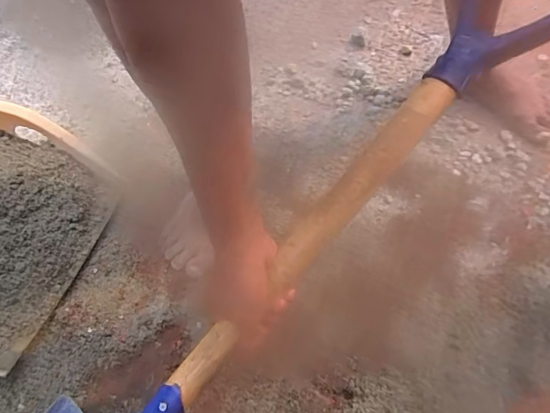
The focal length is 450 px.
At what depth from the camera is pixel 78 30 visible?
40.62 inches

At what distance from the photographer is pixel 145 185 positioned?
78.5 cm

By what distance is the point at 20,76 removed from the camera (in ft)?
3.052

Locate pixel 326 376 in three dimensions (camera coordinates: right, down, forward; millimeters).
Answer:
(65, 235, 665)

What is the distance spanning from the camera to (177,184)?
79.7cm

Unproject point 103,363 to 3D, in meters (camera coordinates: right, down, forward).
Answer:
(-0.249, 0.227, 0.627)

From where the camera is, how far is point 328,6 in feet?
3.702

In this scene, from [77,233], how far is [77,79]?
1.398 ft

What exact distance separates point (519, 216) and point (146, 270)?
607 millimetres

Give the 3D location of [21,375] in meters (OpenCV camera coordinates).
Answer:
(-0.364, 0.244, 0.602)

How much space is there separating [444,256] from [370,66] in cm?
44.0

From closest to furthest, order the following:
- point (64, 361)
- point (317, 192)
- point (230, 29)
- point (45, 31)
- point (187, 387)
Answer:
1. point (230, 29)
2. point (187, 387)
3. point (64, 361)
4. point (317, 192)
5. point (45, 31)

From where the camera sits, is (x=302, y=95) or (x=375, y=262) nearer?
(x=375, y=262)

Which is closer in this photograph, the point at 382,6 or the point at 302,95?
the point at 302,95

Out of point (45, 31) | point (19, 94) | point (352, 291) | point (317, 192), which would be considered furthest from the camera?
point (45, 31)

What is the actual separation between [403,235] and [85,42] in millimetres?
822

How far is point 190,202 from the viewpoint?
2.513ft

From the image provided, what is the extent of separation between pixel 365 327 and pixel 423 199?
0.826 ft

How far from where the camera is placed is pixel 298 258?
481 mm

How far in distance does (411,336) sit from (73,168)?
601mm

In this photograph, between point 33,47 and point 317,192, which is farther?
point 33,47

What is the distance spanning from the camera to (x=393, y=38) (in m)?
1.062

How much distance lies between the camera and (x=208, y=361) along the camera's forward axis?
0.479 meters
